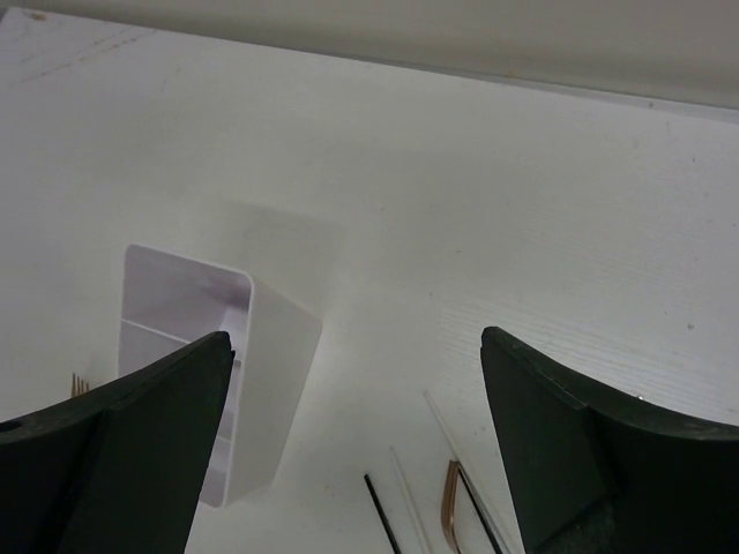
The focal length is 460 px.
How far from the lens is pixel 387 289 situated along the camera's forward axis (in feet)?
1.25

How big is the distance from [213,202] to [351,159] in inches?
5.53

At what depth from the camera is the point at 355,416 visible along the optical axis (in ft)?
1.18

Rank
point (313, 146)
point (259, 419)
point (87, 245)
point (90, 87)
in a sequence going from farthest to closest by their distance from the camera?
point (90, 87) → point (87, 245) → point (313, 146) → point (259, 419)

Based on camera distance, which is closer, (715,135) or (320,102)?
(715,135)

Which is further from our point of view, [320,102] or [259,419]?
[320,102]

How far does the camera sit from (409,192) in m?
0.40

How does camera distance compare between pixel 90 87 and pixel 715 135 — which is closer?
pixel 715 135

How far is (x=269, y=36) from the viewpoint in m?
0.48

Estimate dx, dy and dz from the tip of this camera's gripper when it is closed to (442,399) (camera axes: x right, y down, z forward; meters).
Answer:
(0.059, 0.072, 0.198)

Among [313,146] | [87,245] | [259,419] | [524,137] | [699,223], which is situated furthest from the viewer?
[87,245]

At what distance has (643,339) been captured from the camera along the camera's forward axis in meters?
0.33

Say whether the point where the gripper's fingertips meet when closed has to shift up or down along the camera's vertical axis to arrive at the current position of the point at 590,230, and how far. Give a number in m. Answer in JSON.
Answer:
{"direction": "up", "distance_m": 0.059}

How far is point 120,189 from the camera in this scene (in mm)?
468

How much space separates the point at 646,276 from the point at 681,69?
0.17 meters

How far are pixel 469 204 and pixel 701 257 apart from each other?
17.6 centimetres

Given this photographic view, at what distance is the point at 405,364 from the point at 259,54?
1.158 ft

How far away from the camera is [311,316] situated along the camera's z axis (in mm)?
369

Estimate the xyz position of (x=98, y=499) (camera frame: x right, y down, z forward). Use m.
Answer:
(-0.047, 0.037, 0.077)

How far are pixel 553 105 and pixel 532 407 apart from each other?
1.179 feet

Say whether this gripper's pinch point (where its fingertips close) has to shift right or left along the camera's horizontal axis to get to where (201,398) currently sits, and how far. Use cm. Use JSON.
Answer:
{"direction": "left", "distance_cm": 4.0}

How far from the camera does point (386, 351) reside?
1.202ft

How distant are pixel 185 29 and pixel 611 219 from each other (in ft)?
1.61

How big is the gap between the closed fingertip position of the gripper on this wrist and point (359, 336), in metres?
0.23

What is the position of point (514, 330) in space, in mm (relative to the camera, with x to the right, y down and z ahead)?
(109, 39, 349)

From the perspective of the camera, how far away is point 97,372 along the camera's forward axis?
418 mm

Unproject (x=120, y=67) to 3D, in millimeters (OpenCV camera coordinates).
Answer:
(-286, -242, 513)
